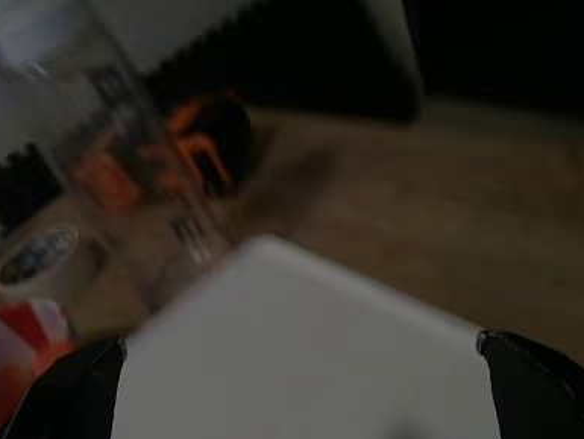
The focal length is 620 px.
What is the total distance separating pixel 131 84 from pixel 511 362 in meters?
0.332

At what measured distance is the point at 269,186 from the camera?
563mm

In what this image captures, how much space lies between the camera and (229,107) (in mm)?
583

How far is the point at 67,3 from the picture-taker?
1.137 feet

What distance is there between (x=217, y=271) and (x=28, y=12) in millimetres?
208

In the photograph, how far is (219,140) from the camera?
21.45 inches

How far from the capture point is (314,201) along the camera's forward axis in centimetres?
51.2

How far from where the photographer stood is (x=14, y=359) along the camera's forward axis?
0.395 meters

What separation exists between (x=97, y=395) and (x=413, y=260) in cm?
32.9

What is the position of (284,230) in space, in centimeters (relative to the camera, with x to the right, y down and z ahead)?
(-0.6, 0.9, 48.8)

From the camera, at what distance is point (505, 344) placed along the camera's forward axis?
0.103 metres

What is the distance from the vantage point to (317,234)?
468mm

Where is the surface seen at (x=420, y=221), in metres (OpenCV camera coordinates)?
(0.090, 0.002, 0.438)

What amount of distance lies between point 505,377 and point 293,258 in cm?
33.5

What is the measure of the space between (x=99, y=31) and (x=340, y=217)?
21.9 centimetres

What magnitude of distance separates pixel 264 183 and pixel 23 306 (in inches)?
9.91

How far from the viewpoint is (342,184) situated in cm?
52.0

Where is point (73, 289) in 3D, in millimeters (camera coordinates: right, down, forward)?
(-183, 59, 503)
